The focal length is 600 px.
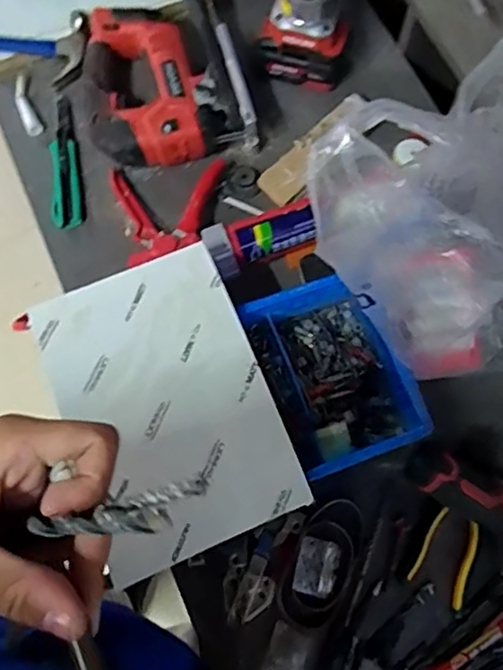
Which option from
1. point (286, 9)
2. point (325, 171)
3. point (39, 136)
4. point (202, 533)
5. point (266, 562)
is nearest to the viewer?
point (325, 171)

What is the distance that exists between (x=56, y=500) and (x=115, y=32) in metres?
0.723

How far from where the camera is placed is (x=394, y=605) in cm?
65.2

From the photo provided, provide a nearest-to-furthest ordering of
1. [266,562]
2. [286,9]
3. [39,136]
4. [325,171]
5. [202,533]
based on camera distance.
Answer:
[325,171] → [202,533] → [266,562] → [286,9] → [39,136]

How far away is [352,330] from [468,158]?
0.783 feet

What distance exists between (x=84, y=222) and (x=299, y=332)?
0.317m

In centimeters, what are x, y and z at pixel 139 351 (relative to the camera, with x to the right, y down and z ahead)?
(-11.5, 1.7, 63.3)

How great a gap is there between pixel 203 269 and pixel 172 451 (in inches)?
7.65

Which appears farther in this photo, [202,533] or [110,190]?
[110,190]

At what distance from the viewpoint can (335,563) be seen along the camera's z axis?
65.1cm

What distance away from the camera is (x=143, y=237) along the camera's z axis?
0.759 meters

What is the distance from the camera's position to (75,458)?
0.261m

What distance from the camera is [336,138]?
1.495 ft

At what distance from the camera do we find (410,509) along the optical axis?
26.31 inches

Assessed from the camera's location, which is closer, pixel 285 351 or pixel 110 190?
pixel 285 351

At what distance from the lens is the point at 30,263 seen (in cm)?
155.8

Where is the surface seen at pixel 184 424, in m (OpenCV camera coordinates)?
(-0.067, 0.090, 0.616)

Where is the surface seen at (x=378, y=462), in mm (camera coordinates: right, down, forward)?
(145, 145, 683)

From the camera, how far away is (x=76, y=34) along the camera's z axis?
0.819 metres

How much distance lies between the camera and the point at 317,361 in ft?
2.303

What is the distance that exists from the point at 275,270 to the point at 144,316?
199 millimetres

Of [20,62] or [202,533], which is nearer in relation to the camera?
[202,533]

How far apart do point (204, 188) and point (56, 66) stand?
0.295m
